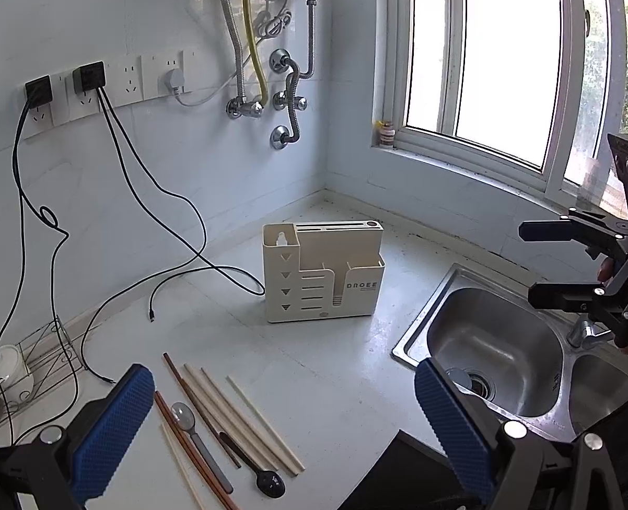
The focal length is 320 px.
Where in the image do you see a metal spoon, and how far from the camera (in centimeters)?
(183, 417), 39.7 centimeters

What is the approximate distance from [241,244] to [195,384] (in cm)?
42.4

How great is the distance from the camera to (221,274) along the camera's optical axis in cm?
70.4

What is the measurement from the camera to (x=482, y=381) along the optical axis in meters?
0.664

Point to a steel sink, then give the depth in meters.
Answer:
(495, 346), 0.715 meters

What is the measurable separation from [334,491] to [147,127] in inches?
26.10

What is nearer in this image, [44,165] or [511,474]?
[511,474]

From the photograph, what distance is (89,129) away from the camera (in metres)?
0.414

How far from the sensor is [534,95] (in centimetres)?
63.4

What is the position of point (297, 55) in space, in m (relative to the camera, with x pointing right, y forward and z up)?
(-0.031, 0.717, 0.519)

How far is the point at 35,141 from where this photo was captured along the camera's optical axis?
340mm

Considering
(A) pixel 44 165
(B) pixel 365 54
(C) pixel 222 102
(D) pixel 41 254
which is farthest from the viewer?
(B) pixel 365 54

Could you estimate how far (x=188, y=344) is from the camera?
1.739ft

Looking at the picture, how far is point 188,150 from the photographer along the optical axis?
60.0cm

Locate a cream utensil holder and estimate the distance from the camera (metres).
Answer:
(322,273), 0.537 metres

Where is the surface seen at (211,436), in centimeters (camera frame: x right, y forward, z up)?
(-14.2, 38.7, -25.7)

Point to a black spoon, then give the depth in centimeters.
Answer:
(263,476), 33.9 centimeters

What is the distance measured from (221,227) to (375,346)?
45.9cm

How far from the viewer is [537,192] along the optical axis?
26.83 inches

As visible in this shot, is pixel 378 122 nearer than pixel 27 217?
No

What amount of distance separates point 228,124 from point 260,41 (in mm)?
214
